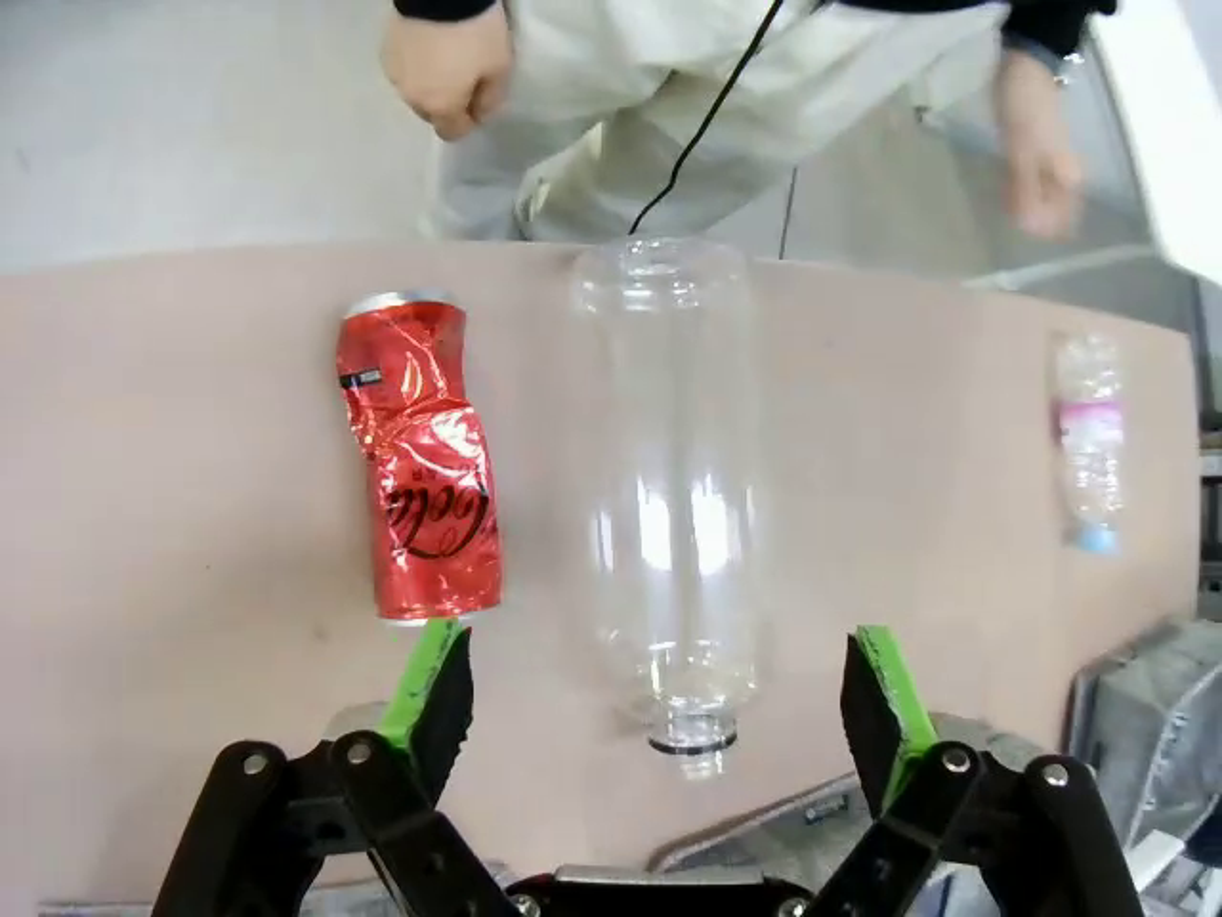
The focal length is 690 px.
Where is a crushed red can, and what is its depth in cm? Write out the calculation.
Position in the image: (417, 428)
Edges: (366, 464), (485, 443)
Size in the image = √((485 − 366)² + (464 − 443)²) = 121 px
Actual size ≈ 4.6 cm
Distance = focal length × actual size / size in the image = 690 × 4.6 / 121 = 26.2 cm
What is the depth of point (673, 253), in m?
0.340
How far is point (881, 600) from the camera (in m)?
0.392
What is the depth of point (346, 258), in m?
0.282
